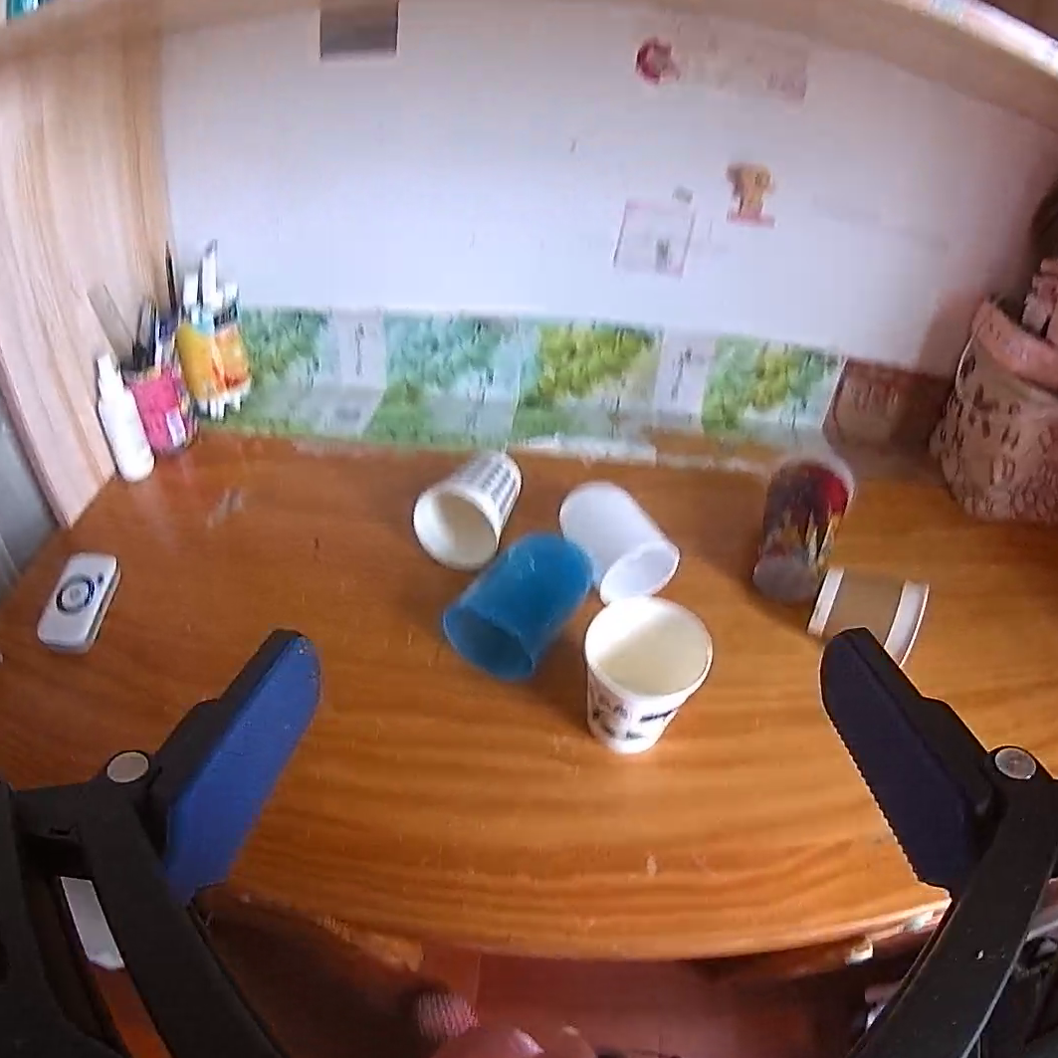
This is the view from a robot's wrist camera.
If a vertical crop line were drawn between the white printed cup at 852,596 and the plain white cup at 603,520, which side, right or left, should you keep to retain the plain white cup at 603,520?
left
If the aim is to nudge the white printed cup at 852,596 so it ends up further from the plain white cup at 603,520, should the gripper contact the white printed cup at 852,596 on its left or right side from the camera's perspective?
left
